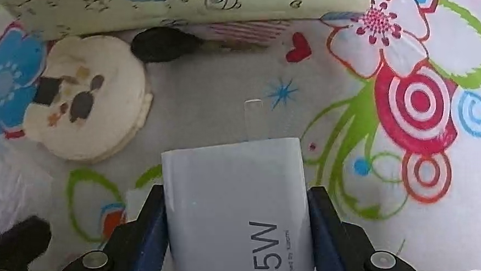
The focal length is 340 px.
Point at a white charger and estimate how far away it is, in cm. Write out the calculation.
Position in the image: (242, 228)
Edge pixels: (168, 238), (309, 219)
Size in the image = √((309 - 168)² + (238 - 219)²) = 142 px
Real size ≈ 4.4 cm
Distance from the camera = focal length × real size / size in the image = 340 × 4.4 / 142 = 10.5 cm
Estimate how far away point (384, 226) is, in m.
0.14
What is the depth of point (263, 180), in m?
0.10
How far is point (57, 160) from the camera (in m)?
0.17
